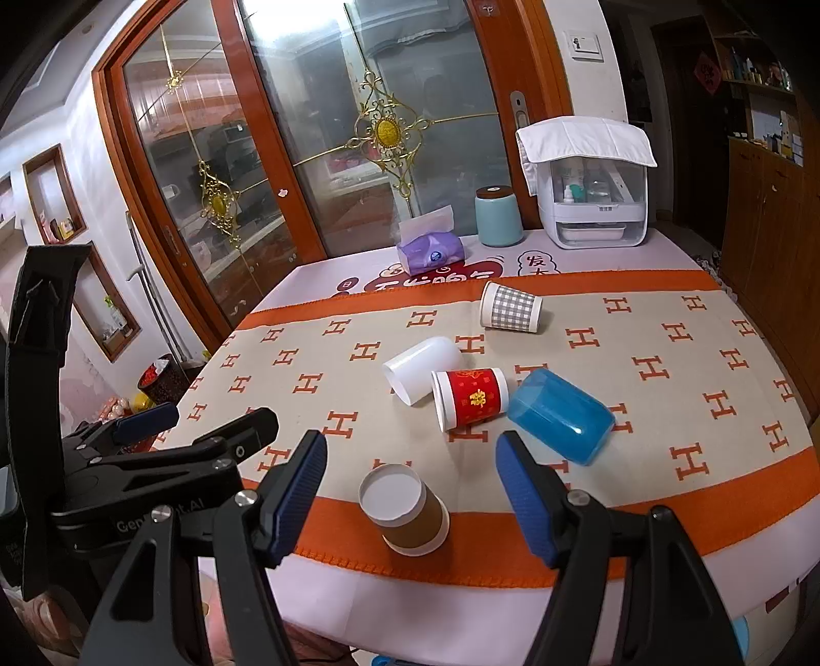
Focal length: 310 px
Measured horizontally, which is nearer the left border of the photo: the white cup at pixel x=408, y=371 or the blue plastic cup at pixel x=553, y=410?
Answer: the white cup
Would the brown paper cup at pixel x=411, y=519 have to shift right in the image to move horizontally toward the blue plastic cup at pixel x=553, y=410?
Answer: yes
